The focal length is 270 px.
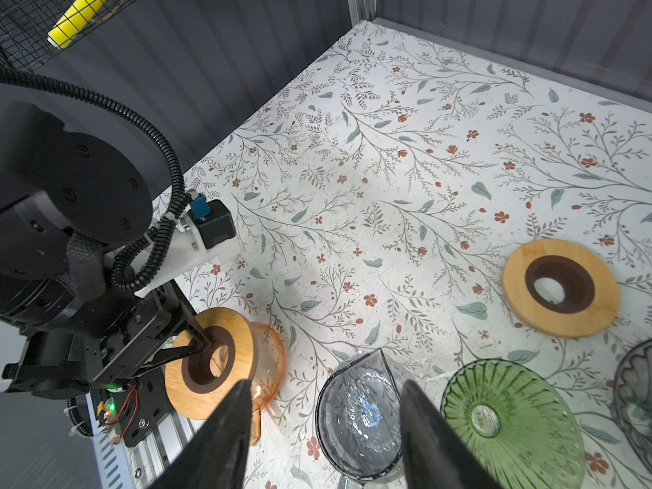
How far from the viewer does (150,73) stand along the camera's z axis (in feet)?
1.568

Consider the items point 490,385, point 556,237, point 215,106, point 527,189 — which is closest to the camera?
point 490,385

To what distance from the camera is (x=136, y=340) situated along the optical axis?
0.205 m

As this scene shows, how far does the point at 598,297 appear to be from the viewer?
0.275m

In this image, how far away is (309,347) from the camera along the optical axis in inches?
14.15

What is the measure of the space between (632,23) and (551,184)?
0.739 ft

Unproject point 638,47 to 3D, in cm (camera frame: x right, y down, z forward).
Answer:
(42.2, -24.9, 36.5)

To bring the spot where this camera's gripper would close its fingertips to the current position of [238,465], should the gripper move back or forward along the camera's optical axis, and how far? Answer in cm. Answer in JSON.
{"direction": "back", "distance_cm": 1.9}

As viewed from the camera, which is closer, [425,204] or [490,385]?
[490,385]

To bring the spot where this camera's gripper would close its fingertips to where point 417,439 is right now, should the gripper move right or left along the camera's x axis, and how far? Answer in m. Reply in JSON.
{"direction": "right", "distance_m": 0.027}

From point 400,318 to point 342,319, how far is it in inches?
2.92

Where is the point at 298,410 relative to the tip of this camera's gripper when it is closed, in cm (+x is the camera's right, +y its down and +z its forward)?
(-3.2, 13.8, 23.7)

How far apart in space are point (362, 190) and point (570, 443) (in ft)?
1.120

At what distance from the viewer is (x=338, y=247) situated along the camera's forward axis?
407 millimetres

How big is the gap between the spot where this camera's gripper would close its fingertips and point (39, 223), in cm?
13.9

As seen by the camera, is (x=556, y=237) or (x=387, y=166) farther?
(x=387, y=166)

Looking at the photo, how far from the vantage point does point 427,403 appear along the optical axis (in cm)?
8.1

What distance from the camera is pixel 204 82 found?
540 millimetres

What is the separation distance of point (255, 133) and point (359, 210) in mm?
296

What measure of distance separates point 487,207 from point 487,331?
156mm

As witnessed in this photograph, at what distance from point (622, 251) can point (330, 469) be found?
39.6 centimetres

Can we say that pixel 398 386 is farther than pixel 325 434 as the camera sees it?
Yes

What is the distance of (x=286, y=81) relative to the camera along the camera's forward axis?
2.131 ft

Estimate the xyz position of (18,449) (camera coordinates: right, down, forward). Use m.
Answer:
(-0.454, 0.284, 0.410)

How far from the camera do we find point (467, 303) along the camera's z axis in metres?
0.330

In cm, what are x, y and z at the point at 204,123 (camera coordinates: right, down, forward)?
(-26.1, -24.4, 58.5)

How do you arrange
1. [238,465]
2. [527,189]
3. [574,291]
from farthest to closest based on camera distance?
[527,189] > [574,291] > [238,465]
